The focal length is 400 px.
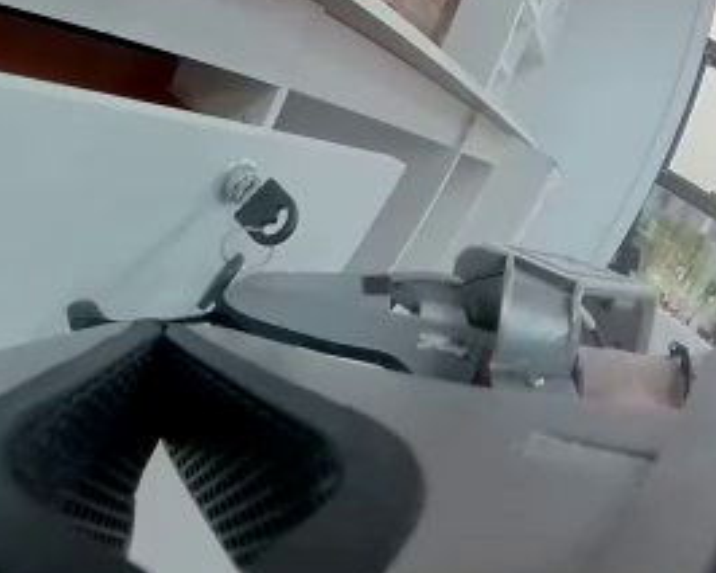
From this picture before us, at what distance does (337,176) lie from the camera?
22.8 centimetres

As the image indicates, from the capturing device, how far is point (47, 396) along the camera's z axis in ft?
0.212

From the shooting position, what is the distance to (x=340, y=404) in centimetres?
8.6

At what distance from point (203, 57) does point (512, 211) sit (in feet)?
5.353

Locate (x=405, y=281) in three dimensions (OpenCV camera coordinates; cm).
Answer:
(2.0, -0.2, 19.0)

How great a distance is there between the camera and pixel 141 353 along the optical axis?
3.76 inches

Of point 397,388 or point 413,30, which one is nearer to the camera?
point 397,388

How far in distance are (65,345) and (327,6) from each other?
0.319 m

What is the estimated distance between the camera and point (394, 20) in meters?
0.284

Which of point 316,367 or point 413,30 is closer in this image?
point 316,367

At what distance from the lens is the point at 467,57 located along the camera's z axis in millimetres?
1599

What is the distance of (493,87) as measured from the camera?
1730mm

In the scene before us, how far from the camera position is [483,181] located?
1055 millimetres

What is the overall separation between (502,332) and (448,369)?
23mm

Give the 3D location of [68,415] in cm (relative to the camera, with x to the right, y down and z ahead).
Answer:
(-5.1, 2.9, 6.8)

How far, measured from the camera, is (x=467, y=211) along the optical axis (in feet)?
3.602

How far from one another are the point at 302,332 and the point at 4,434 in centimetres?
12.2

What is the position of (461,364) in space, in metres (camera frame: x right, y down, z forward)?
(0.038, 0.029, 0.169)

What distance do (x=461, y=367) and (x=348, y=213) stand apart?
12.7cm

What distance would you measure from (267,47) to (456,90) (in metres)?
0.349
